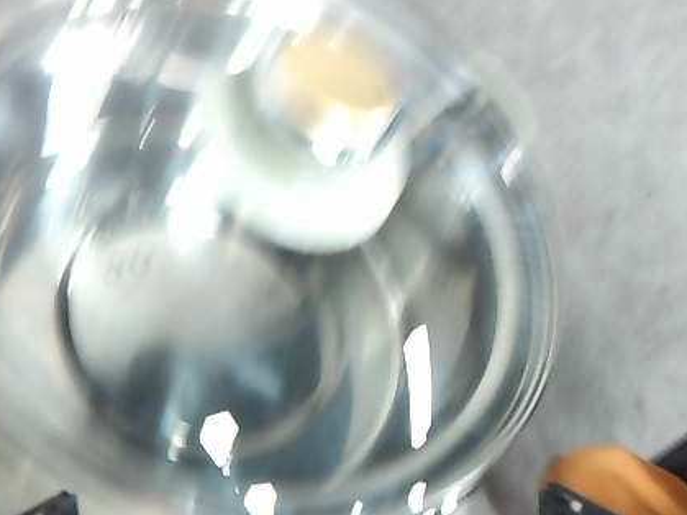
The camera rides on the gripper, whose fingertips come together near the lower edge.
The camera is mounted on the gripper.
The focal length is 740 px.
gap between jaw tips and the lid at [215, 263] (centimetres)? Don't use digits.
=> Twenty-eight centimetres.
